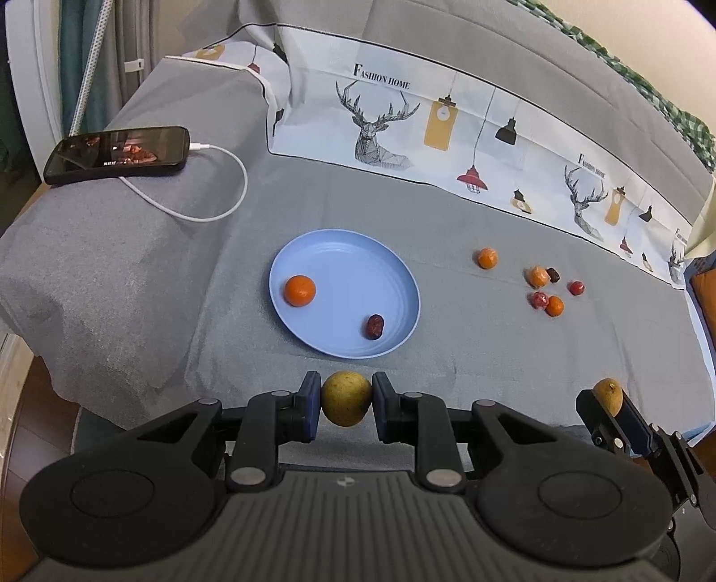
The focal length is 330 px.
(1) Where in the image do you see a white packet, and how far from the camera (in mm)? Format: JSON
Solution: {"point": null, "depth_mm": null}
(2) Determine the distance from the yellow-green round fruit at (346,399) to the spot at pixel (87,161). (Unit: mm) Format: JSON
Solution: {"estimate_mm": 339}
